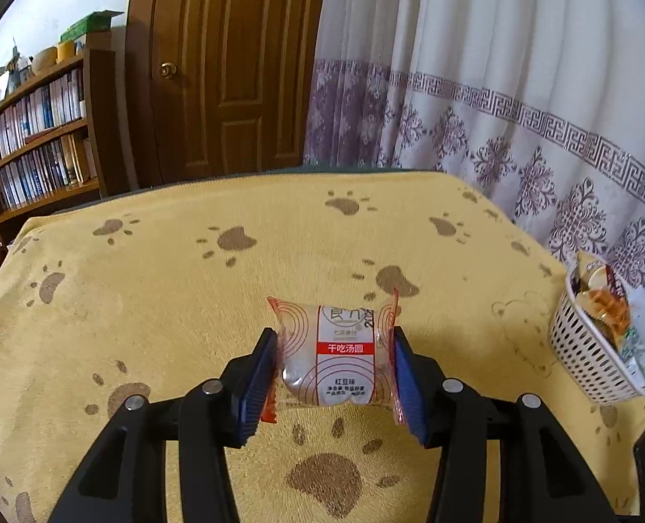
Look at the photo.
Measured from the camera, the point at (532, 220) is 402 millimeters away.
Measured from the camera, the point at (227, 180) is 367 millimeters away.
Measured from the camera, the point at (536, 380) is 173 millimeters away.
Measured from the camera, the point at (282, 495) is 114 millimeters away.
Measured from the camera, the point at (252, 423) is 74 millimeters away.
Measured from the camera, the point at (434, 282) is 260 millimeters away.
